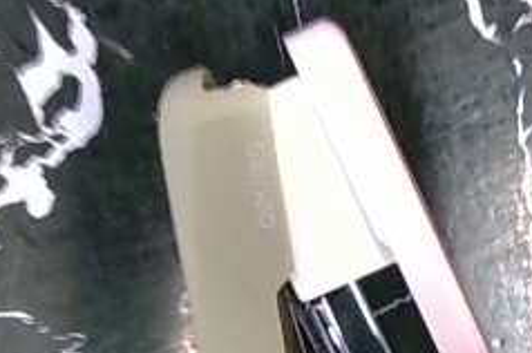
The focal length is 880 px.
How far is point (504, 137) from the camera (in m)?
0.178
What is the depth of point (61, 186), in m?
0.180
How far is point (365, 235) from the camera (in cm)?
15.3
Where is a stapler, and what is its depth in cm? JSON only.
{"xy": [309, 249], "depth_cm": 15.3}
